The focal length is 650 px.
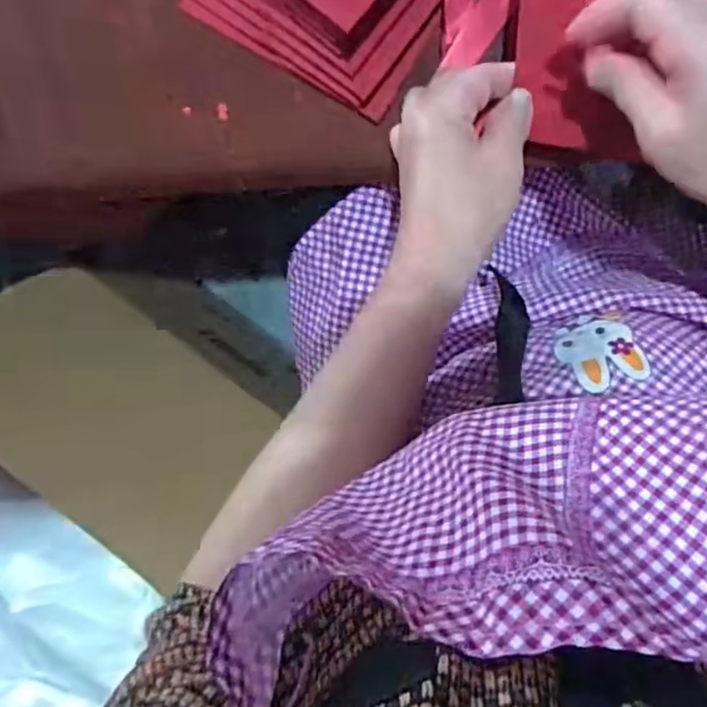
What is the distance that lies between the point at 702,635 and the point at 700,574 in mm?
22

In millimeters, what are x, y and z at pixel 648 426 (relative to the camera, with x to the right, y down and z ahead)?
(116, 28, 237)

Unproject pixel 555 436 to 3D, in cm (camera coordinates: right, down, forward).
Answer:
(8.3, 3.3, 25.1)

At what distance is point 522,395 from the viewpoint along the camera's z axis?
0.330 m

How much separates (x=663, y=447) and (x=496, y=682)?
102 millimetres

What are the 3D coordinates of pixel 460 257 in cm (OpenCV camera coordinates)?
(5.3, -4.6, 29.6)

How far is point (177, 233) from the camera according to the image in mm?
882

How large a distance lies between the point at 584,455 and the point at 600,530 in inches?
1.27

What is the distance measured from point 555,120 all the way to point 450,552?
227 mm

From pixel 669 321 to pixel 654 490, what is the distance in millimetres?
152

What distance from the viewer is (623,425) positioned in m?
0.243

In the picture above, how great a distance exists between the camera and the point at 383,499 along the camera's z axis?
0.288m

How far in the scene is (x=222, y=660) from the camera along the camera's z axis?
0.215m

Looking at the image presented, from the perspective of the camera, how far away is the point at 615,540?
0.695 feet

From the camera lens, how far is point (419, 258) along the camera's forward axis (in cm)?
30.3

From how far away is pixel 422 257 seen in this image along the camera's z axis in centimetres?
30.2

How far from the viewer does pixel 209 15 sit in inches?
15.42

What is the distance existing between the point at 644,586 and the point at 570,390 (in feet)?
0.457
